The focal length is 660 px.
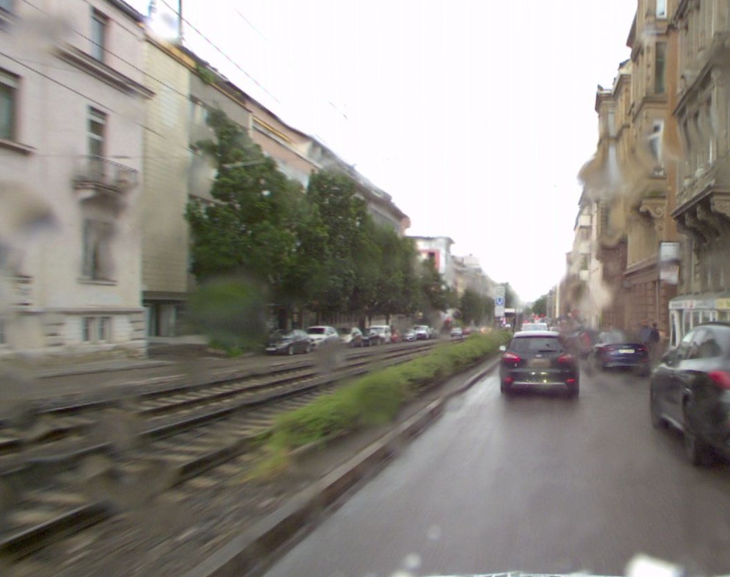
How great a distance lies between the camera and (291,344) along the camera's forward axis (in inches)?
1518

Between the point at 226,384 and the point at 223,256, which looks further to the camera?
the point at 223,256

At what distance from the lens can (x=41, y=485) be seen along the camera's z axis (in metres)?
7.17

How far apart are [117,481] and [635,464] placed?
5.27 m

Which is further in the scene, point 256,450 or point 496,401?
point 496,401

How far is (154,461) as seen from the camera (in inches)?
323

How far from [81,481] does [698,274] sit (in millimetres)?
21182

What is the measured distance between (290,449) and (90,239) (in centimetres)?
2381

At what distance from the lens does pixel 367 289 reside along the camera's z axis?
62.0 m

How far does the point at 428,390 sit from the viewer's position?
43.7 ft

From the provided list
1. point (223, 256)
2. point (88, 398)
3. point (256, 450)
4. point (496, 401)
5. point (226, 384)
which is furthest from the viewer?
point (223, 256)

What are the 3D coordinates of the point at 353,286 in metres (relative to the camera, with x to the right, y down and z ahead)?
(-0.36, -0.07, 54.83)

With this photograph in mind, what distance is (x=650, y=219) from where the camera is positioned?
103 feet

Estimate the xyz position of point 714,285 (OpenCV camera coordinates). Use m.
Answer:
(11.43, -0.11, 19.88)

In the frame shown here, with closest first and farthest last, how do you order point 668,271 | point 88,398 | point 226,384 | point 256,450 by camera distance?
1. point 256,450
2. point 88,398
3. point 226,384
4. point 668,271

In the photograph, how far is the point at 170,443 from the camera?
31.2ft

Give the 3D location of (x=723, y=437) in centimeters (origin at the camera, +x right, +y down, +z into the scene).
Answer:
(366, 150, 613)

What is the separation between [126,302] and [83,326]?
2654 millimetres

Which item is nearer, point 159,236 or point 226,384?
point 226,384

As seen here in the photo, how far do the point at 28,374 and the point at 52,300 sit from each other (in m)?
4.08

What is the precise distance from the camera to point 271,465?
22.4 feet

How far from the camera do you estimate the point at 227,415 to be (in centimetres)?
1202

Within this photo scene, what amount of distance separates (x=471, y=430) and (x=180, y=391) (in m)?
9.48
